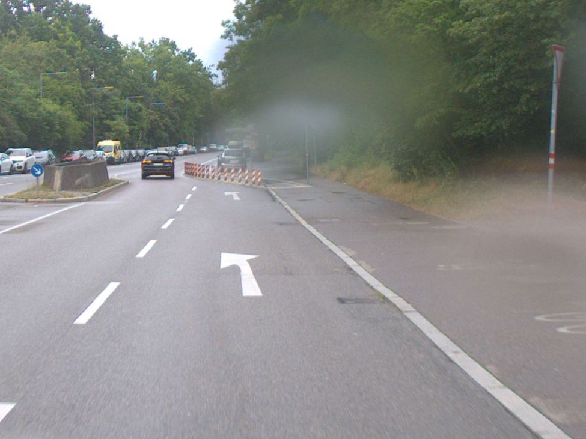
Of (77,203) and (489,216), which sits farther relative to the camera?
(77,203)

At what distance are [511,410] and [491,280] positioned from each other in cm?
575

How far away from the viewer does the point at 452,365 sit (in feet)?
24.3

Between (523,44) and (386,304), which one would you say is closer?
(386,304)

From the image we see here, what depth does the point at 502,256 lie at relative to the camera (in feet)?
46.8

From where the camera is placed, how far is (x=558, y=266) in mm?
12822

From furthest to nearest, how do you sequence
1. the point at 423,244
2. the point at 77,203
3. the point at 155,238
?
the point at 77,203, the point at 155,238, the point at 423,244

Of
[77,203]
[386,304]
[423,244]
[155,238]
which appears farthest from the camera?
[77,203]

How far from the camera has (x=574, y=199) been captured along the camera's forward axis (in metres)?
21.2

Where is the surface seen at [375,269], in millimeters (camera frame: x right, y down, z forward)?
(1114, 649, 13357)

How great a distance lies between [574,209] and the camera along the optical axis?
21181 mm

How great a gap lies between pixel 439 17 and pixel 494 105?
3595mm

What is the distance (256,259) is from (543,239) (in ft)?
15.7

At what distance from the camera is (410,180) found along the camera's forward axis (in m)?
33.1

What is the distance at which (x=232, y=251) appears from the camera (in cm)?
1631

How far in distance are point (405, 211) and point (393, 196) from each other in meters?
5.83

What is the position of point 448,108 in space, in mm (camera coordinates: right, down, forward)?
(4009, -2748, 25376)

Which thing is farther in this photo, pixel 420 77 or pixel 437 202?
pixel 420 77

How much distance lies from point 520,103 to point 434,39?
4469 millimetres

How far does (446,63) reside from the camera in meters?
29.0

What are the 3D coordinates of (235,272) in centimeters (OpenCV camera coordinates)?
(-78, 69, 1322)

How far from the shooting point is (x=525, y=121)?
2449 centimetres

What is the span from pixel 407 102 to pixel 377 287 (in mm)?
15203
